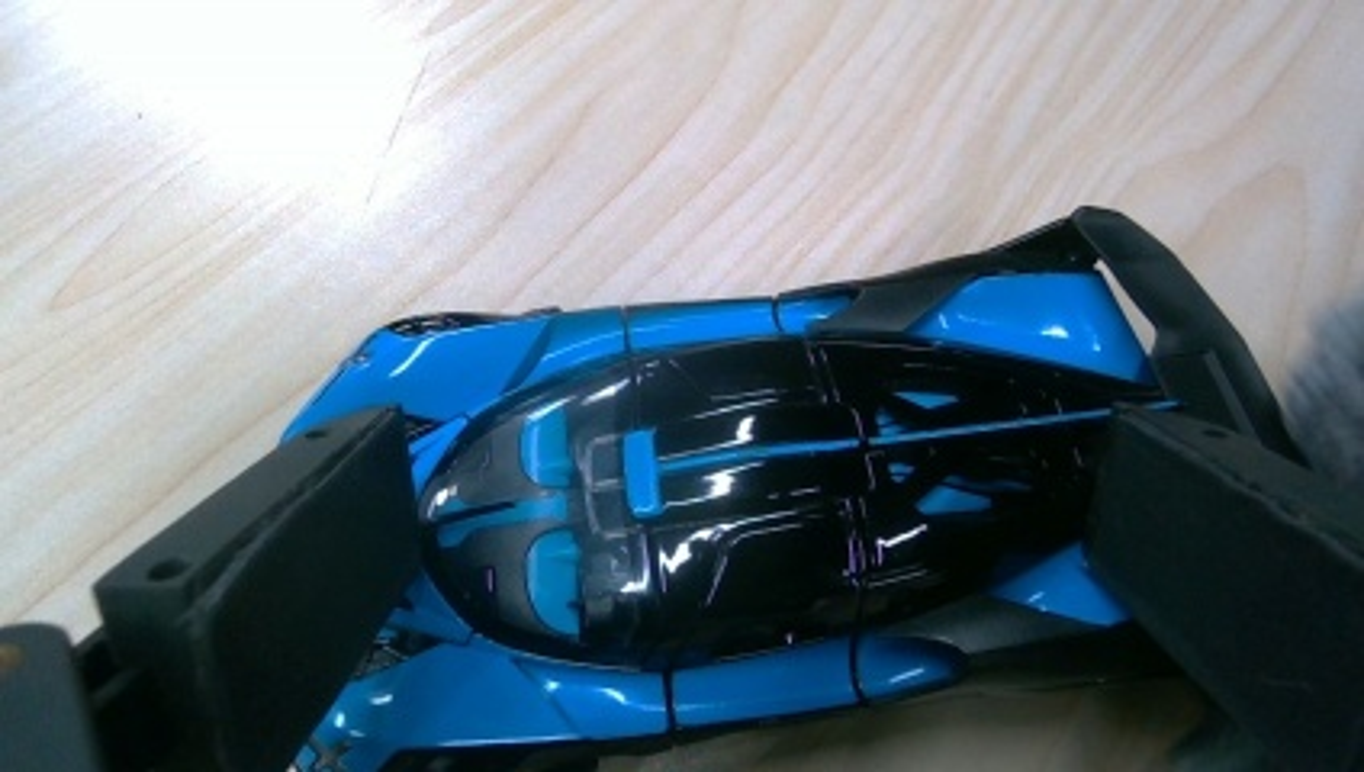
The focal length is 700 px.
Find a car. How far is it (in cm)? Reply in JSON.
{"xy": [754, 487], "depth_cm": 8.7}
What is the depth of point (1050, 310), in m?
0.106
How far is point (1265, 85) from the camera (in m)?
0.171
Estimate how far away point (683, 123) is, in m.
0.160
